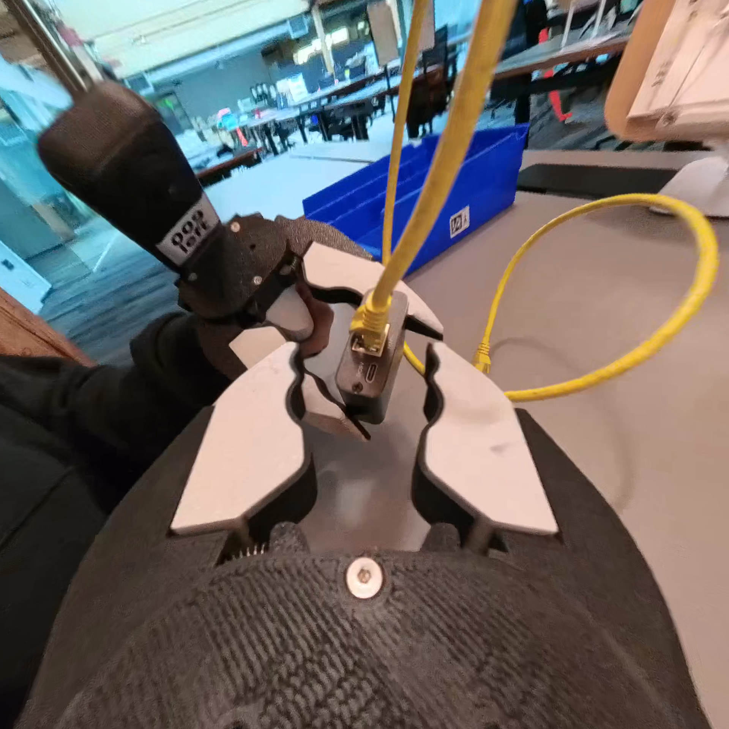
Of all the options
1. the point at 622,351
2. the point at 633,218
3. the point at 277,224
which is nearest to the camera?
the point at 277,224

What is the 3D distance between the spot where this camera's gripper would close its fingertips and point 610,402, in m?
0.203

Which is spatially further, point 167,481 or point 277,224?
point 277,224

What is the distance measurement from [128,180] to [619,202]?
0.315m

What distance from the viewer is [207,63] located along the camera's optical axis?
4.670 m

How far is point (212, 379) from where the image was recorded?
269mm

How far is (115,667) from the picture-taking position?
0.041 metres

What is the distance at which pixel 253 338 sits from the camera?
17.2cm

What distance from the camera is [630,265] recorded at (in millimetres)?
322

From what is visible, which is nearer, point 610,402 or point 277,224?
point 277,224

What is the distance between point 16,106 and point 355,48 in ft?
15.778

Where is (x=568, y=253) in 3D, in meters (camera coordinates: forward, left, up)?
(0.368, -0.245, 0.133)

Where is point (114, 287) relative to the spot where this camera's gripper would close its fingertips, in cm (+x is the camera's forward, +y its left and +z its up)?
(332.3, 283.0, 85.9)

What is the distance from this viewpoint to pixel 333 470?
0.253m

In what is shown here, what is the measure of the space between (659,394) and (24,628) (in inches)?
15.66

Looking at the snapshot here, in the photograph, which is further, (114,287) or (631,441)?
(114,287)

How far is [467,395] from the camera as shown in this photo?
0.312ft

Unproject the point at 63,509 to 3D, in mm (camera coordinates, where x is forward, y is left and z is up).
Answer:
(202, 199, -96)

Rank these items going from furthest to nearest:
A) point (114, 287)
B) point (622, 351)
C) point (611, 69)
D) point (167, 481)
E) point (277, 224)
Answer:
1. point (114, 287)
2. point (611, 69)
3. point (622, 351)
4. point (277, 224)
5. point (167, 481)

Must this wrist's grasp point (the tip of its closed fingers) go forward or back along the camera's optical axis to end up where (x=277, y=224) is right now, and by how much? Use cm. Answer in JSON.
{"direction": "forward", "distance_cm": 3.9}

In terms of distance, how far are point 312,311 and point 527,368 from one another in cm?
19.1

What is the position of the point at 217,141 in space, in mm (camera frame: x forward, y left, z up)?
(4736, 2278, 3454)

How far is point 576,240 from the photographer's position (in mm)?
381

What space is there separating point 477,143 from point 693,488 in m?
0.532

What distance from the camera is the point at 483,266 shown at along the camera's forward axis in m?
0.400

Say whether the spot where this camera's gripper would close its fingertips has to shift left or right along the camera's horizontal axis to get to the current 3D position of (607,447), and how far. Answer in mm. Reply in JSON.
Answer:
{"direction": "right", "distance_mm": 164}

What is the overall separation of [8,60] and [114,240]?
2313 mm
